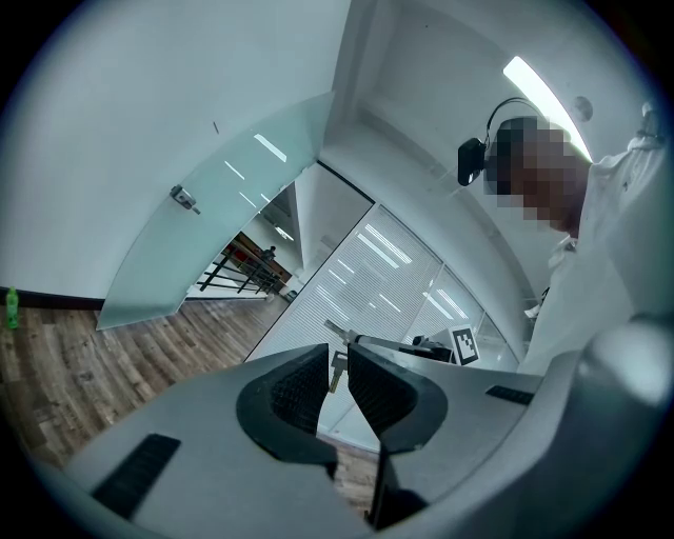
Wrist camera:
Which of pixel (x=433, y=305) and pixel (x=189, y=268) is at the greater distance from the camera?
Pixel (x=433, y=305) is deeper.
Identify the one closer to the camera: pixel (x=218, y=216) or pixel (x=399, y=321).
Pixel (x=218, y=216) is nearer.
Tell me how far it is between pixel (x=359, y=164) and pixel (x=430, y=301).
About 1.86 metres.
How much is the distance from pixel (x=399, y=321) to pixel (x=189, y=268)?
Roughly 2.07 metres.
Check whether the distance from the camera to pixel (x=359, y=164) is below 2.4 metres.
yes
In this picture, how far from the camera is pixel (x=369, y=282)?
Around 1.61 metres.
